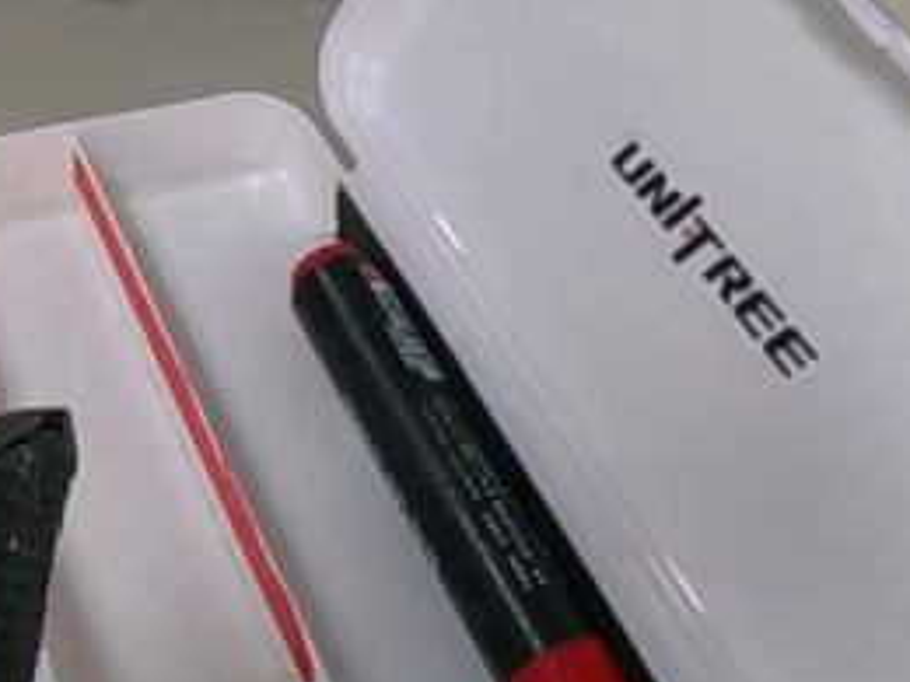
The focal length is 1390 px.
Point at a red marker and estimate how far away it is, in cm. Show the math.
Position in the image: (495, 543)
Opposite edges: (446, 584), (538, 534)
Apparent size = √((538 − 446)² + (584 − 534)²) = 105 px
True size ≈ 1.7 cm
Distance = focal length × true size ÷ apparent size = 1390 × 1.7 ÷ 105 = 22.5 cm
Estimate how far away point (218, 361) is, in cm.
25.7
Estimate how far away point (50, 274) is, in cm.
26.6
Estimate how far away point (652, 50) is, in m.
0.223
